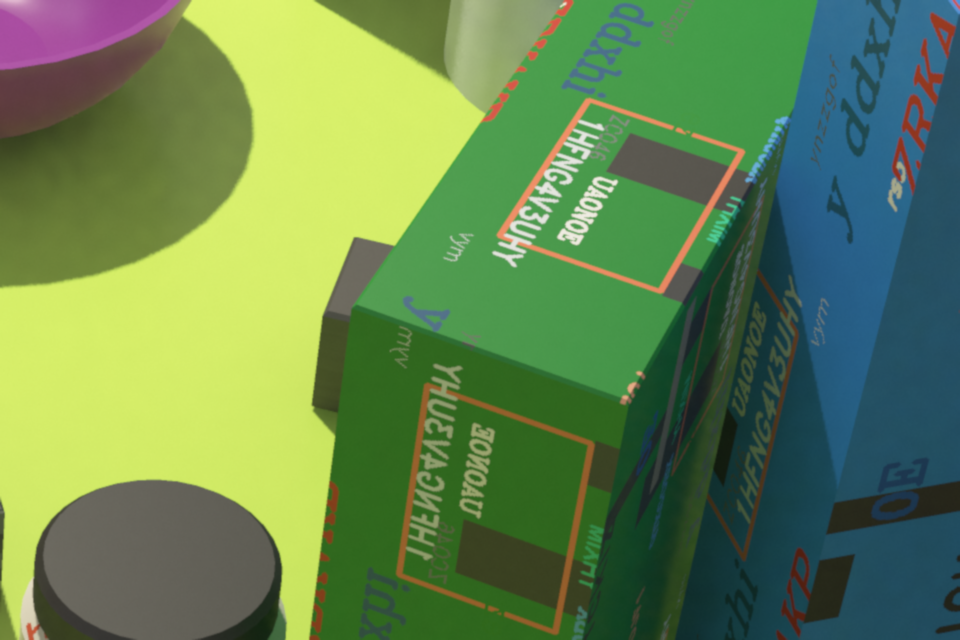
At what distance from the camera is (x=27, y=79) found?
104.4 cm

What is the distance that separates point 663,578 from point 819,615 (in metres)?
0.06

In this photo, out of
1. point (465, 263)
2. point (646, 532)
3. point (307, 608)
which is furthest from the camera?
point (307, 608)

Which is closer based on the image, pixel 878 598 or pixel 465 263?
pixel 465 263

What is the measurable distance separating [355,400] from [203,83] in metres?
0.40

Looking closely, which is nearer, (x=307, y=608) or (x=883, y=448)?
(x=883, y=448)

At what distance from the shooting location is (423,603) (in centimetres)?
79.0

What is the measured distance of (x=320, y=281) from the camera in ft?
3.52

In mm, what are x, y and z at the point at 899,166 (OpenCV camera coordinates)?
(88, -32, 745)

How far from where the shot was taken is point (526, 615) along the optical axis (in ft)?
2.56

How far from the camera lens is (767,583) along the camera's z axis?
83.9cm

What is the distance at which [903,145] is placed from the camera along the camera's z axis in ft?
2.44

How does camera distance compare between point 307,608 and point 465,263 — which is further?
point 307,608

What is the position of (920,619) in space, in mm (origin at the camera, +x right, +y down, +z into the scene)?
(104, 71, 838)

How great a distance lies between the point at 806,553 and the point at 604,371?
101 millimetres

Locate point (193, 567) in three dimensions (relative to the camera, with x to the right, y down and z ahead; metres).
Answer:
(-0.067, 0.058, 0.832)

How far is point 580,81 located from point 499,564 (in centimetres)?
11.8

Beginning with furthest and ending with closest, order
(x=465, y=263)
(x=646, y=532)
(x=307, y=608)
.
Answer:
1. (x=307, y=608)
2. (x=646, y=532)
3. (x=465, y=263)

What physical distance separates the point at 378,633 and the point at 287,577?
0.578 ft

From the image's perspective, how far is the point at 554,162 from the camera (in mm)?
792

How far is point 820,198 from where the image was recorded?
783mm

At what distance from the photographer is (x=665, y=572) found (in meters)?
0.87

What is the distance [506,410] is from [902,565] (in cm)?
12.5
